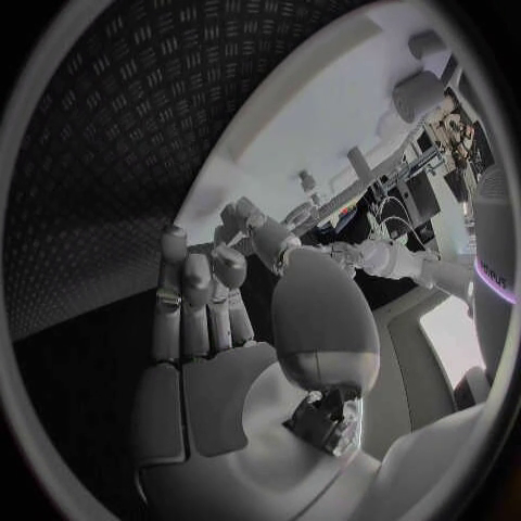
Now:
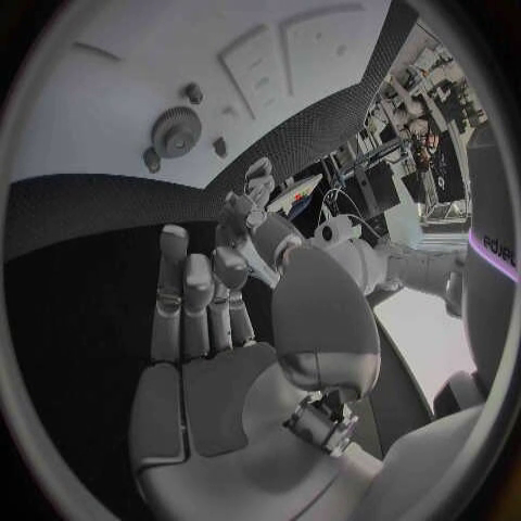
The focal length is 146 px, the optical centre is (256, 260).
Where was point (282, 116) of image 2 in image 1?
[348, 184]
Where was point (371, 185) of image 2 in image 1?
[413, 196]
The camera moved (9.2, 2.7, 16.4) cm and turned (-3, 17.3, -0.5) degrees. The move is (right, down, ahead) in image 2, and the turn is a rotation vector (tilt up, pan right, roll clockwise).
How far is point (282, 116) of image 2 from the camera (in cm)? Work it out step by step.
In image 1: (348, 184)
Lens distortion: too large to triangulate
Depth: about 21.0 cm
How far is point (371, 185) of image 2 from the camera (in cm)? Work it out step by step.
In image 1: (413, 196)
Lens distortion: too large to triangulate
Depth: about 92.3 cm
